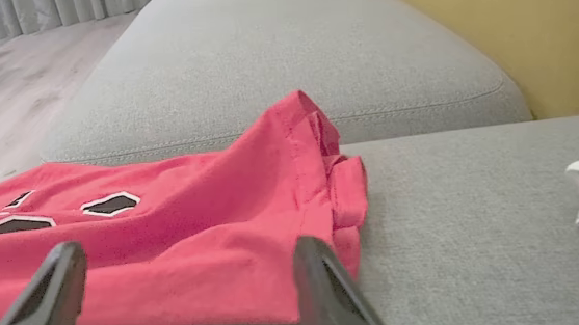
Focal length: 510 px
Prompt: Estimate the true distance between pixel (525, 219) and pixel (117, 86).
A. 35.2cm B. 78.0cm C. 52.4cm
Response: C. 52.4cm

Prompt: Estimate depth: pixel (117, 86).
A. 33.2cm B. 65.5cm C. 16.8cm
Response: B. 65.5cm

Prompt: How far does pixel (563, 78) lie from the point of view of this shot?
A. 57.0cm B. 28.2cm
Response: A. 57.0cm

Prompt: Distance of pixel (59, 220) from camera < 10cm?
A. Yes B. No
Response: B. No

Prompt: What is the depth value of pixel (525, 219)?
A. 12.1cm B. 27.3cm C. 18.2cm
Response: B. 27.3cm

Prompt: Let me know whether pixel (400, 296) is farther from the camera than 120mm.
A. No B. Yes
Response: B. Yes

